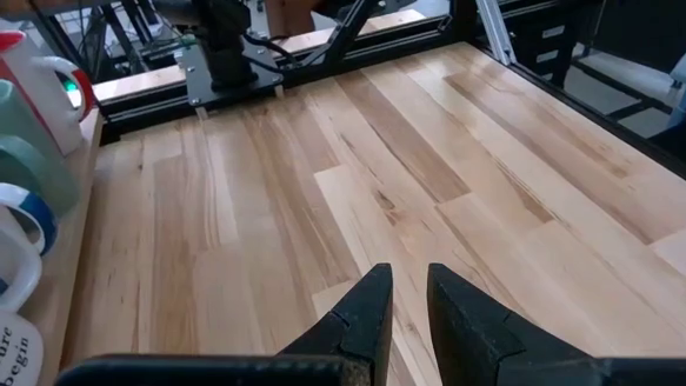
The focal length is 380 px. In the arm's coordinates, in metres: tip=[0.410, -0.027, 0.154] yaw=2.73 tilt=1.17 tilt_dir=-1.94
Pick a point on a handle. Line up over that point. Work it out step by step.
Handle: pixel (64, 66)
Going straight down, the gripper lands: below the picture
Offset right in the picture: about -0.304 m
Offset up in the picture: about 0.281 m
Picture right, in the arm's axes = (cos(yaw), sin(yaw)) = (cos(2.73), sin(2.73)) = (-0.916, 0.400)
Picture up, in the arm's axes = (-sin(yaw), cos(yaw)) = (-0.400, -0.916)
Move = offset right * picture right + offset up * picture up = -0.304 * (-0.916, 0.400) + 0.281 * (-0.400, -0.916) = (0.166, -0.379) m
New position = tip + move = (0.410, -0.027) + (0.166, -0.379) = (0.576, -0.406) m
Distance to move = sqrt(0.166^2 + (-0.379)^2) = 0.414 m
Lined up before moving (within 0.02 m)? 0.414 >= 0.02, so no
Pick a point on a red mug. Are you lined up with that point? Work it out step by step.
Red mug: pixel (27, 68)
Going straight down, the gripper lands: below the picture
Offset right in the picture: about -0.319 m
Offset up in the picture: about 0.260 m
Picture right, in the arm's axes = (cos(yaw), sin(yaw)) = (cos(2.73), sin(2.73)) = (-0.916, 0.400)
Picture up, in the arm's axes = (-sin(yaw), cos(yaw)) = (-0.400, -0.916)
Move = offset right * picture right + offset up * picture up = -0.319 * (-0.916, 0.400) + 0.260 * (-0.400, -0.916) = (0.188, -0.366) m
New position = tip + move = (0.410, -0.027) + (0.188, -0.366) = (0.598, -0.393) m
Distance to move = sqrt(0.188^2 + (-0.366)^2) = 0.411 m
Lined up (within 0.02 m)? 0.411 >= 0.02, so no
